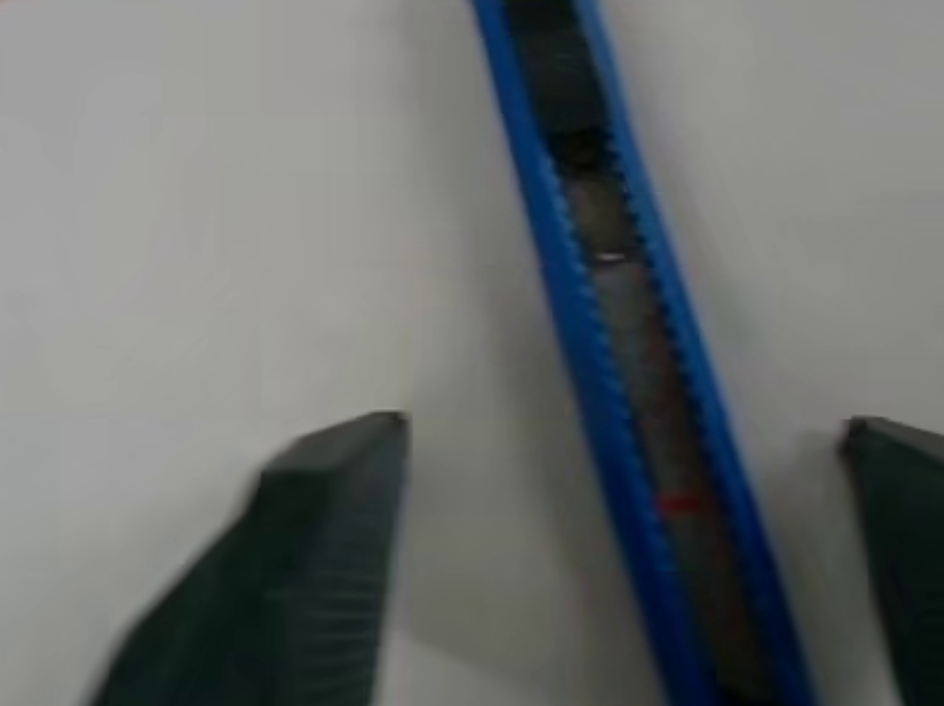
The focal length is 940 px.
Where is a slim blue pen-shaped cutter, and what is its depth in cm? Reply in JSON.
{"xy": [684, 510], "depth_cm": 10.3}
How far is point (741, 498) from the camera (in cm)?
10.1
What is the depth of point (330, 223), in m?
0.123
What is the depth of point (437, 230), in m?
0.120
